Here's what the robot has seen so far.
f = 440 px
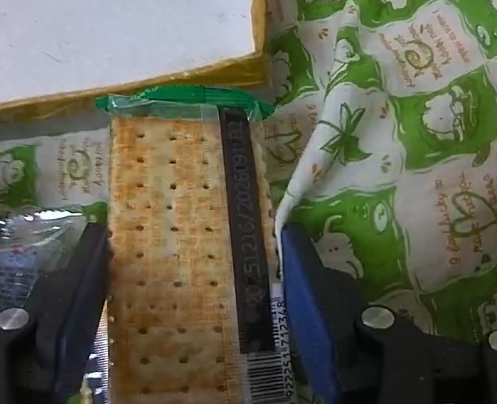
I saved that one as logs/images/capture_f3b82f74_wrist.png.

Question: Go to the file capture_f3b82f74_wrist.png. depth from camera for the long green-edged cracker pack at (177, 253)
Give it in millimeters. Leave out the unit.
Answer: 114

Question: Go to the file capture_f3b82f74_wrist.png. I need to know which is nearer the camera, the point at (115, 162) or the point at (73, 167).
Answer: point at (115, 162)

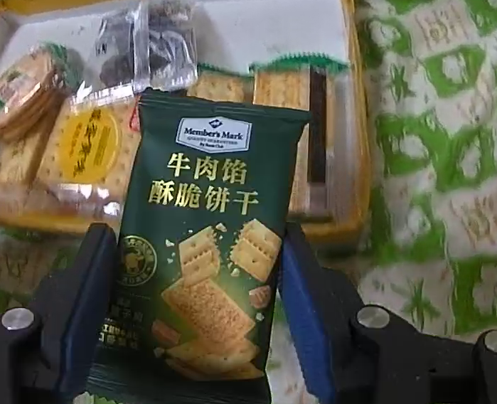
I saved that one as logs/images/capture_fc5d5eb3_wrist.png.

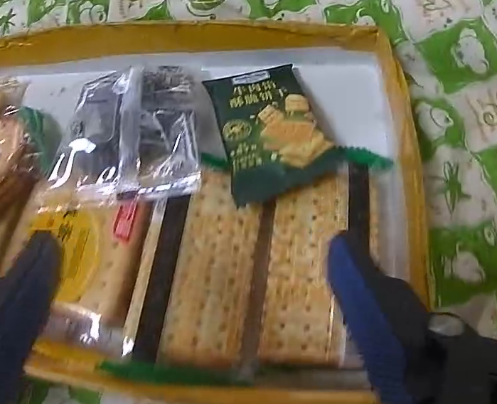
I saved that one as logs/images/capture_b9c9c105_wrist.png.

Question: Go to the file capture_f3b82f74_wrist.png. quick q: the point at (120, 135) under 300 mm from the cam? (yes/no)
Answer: yes

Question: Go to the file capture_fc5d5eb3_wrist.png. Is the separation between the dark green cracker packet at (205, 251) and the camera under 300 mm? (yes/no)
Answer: yes

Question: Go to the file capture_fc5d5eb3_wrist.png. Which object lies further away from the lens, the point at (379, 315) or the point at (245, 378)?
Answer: point at (245, 378)

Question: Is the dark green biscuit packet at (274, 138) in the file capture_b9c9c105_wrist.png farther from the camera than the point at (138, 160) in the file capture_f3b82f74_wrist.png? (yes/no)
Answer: yes

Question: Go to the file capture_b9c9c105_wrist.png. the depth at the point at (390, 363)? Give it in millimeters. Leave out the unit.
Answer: 78

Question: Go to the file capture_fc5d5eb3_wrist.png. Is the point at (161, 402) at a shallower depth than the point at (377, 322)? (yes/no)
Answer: no

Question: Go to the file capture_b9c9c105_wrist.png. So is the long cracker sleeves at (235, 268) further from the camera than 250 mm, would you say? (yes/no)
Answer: no

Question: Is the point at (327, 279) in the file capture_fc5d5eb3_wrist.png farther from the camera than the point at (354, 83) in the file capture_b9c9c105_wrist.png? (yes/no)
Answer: no

